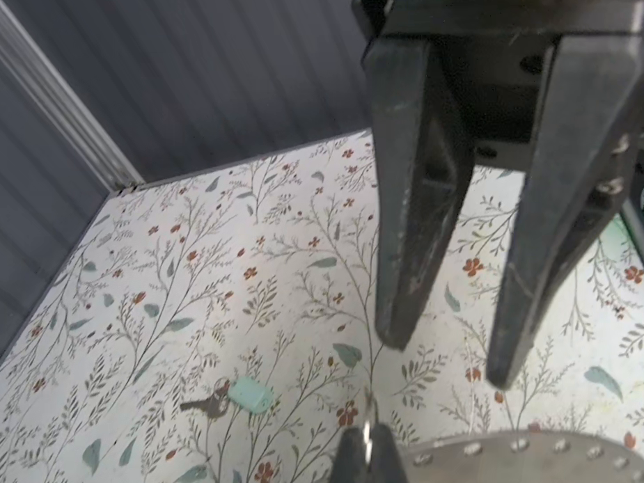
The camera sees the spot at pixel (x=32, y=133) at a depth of 73.4 centimeters.
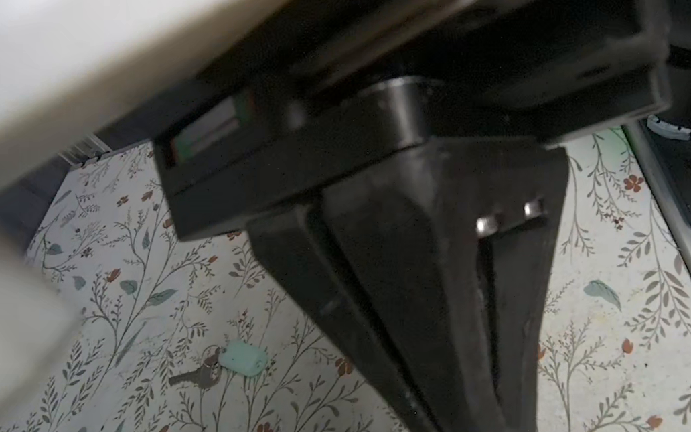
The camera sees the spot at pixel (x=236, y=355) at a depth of 40.0 centimeters.
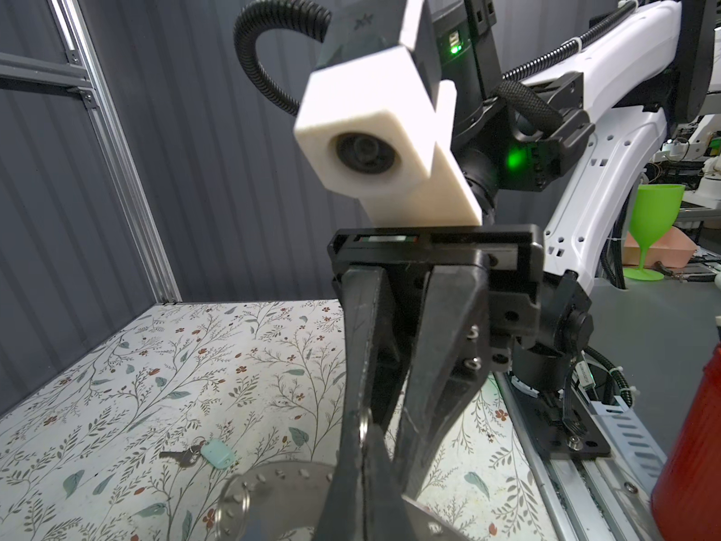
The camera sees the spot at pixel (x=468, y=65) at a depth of 15.8 centimeters.
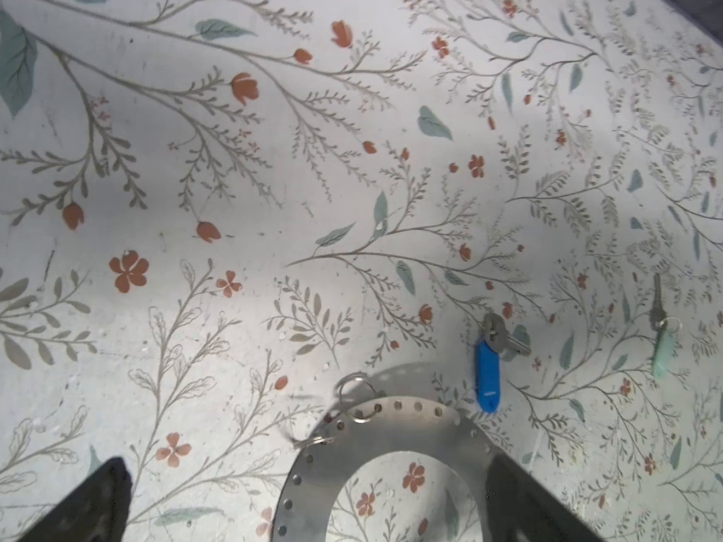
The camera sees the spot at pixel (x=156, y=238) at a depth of 15.9 centimeters.
